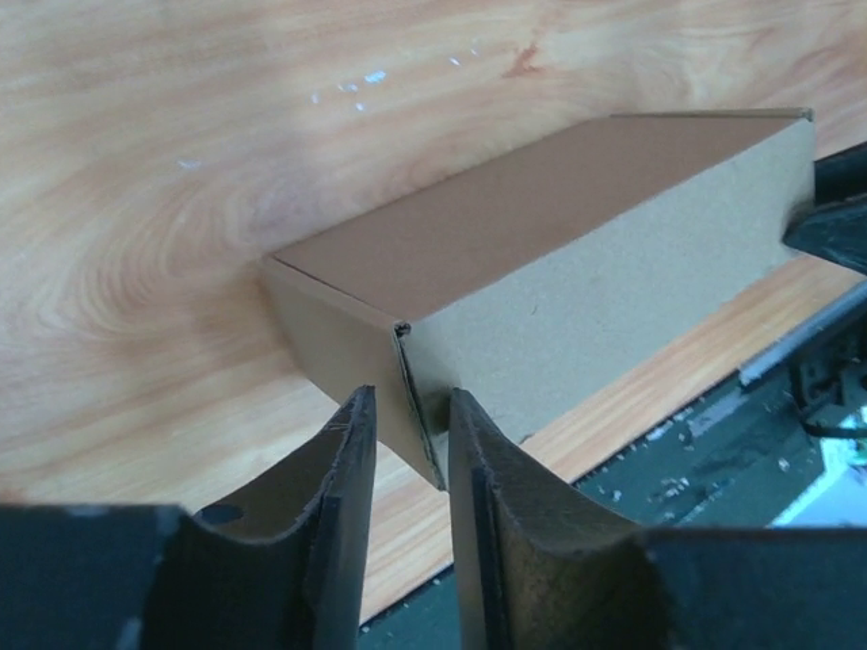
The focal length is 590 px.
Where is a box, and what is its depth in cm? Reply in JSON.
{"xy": [518, 280], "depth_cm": 15.0}
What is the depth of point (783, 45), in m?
0.348
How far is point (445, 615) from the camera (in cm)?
27.0
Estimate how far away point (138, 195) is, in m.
0.191
